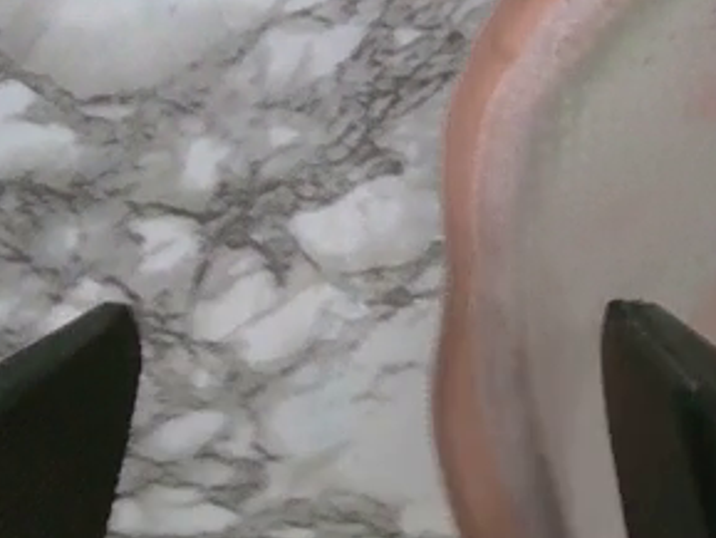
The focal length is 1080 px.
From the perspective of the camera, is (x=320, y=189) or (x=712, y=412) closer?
(x=712, y=412)

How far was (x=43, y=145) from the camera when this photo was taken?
30.0 cm

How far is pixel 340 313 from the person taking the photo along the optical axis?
0.921ft

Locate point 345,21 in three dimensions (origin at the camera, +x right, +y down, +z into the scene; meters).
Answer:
(-0.003, -0.064, 0.275)

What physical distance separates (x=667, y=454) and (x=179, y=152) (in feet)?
0.663

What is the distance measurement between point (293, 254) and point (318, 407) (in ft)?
0.133

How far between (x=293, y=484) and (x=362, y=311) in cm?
5.0

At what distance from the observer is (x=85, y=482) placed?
12.7 centimetres

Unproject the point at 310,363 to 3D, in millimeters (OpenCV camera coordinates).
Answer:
(-12, 24, 284)

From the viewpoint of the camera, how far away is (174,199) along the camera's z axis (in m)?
0.291

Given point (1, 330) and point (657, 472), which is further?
point (1, 330)

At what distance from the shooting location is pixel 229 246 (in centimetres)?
28.8

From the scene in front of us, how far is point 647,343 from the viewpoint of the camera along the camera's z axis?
12.3cm

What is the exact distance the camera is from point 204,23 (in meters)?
0.285

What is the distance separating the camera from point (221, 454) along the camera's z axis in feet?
0.959

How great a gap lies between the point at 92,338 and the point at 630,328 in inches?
2.54
